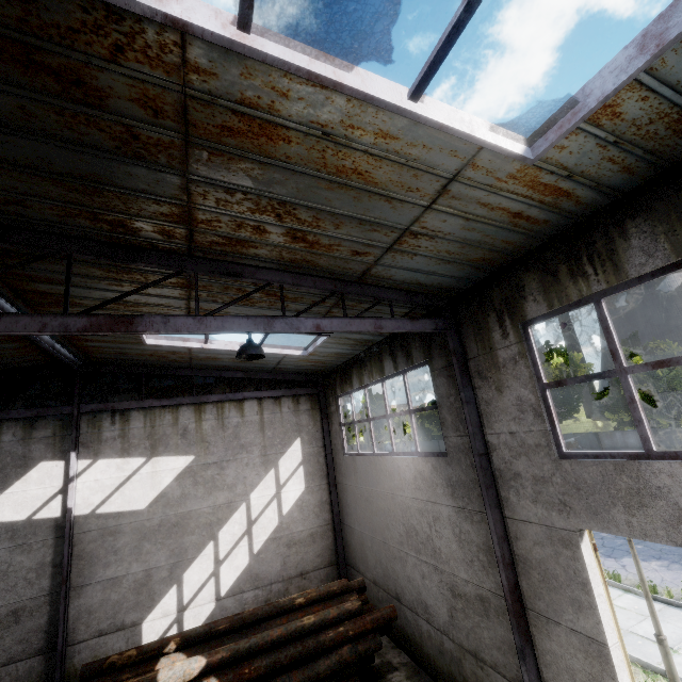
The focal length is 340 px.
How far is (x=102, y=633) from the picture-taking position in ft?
30.3

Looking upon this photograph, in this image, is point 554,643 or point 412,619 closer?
point 554,643

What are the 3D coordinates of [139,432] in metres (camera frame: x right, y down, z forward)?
(-6.44, 2.91, 10.88)

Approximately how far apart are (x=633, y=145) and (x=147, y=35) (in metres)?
4.45

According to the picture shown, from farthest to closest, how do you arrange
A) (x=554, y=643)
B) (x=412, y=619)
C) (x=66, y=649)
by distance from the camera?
(x=66, y=649) > (x=412, y=619) > (x=554, y=643)

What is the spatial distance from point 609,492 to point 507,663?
3.88 m

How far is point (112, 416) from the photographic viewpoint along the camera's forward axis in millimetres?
10742

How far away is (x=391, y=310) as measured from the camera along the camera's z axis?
6.23 meters

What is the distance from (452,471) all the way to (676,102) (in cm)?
622

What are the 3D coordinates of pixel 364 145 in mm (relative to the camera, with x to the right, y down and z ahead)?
(234, -1911, 3332)

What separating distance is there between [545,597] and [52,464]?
12.4 meters

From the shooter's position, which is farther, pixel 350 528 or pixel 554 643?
pixel 350 528

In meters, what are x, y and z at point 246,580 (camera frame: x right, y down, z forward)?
(-3.00, 7.61, 10.84)

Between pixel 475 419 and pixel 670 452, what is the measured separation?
2711mm

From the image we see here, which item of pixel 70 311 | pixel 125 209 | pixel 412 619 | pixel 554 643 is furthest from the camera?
pixel 412 619

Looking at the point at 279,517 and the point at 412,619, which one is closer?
the point at 412,619

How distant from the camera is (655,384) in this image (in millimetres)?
17859

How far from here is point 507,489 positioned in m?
5.73

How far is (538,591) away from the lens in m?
5.25

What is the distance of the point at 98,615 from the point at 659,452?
13164mm

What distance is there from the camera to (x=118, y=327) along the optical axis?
4434 mm

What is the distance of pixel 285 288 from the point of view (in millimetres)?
6219

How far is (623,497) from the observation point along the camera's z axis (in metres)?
4.19
